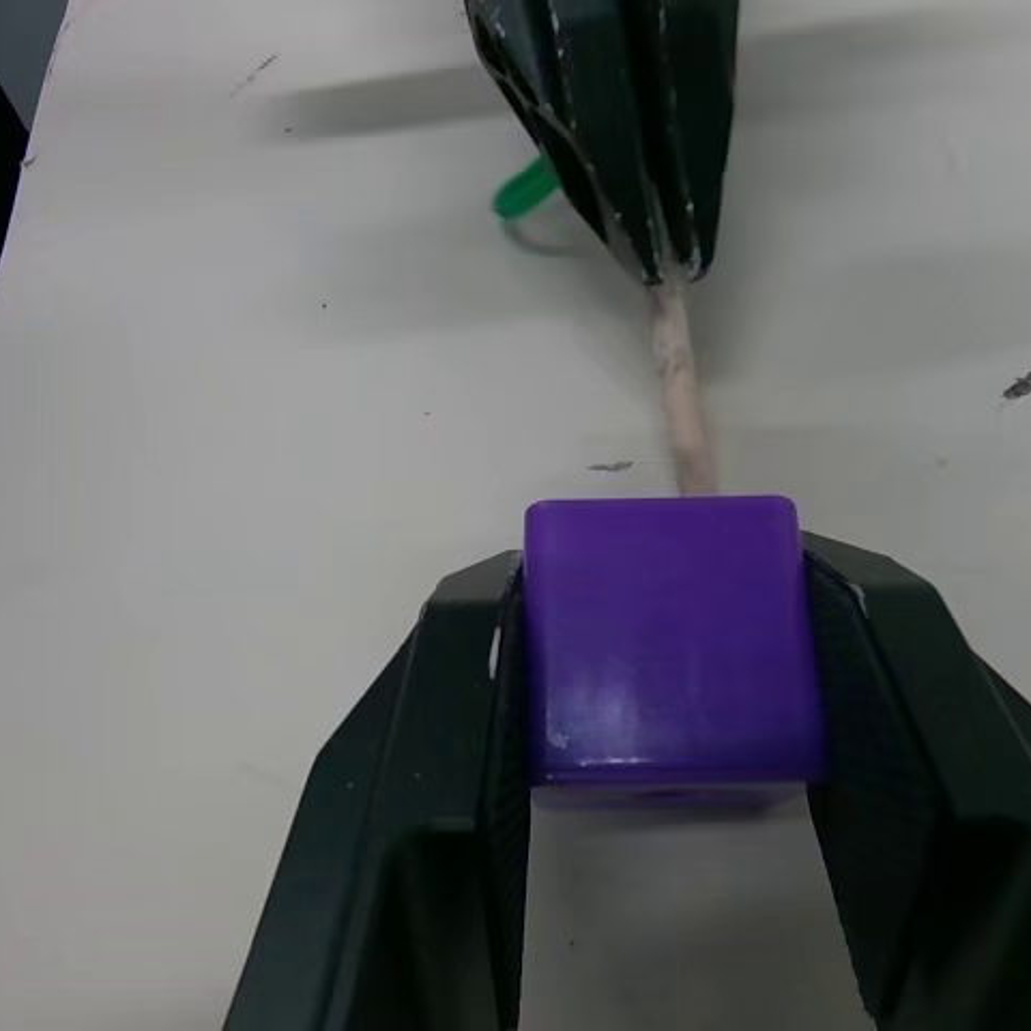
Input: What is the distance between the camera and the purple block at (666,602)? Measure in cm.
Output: Maybe 8.2 cm.
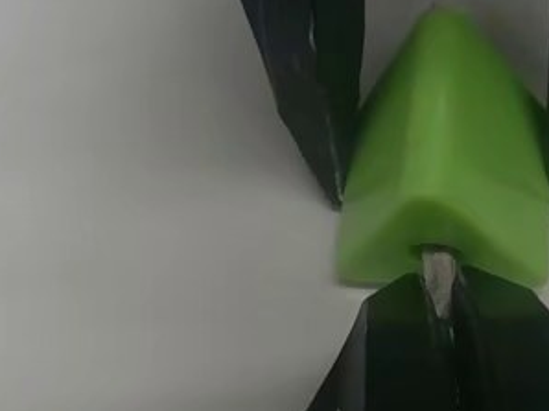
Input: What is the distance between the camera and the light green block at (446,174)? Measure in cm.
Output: Maybe 9.5 cm.
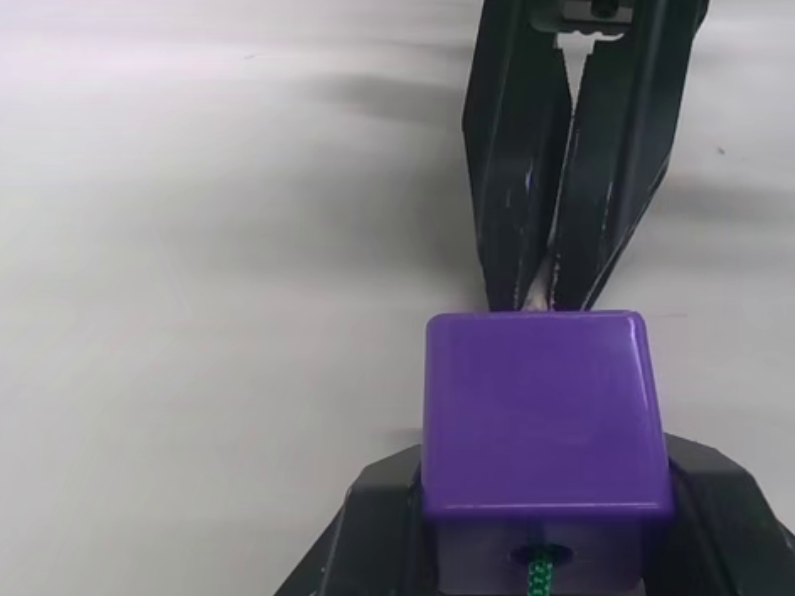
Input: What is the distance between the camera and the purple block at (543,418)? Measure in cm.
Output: Maybe 8.0 cm.
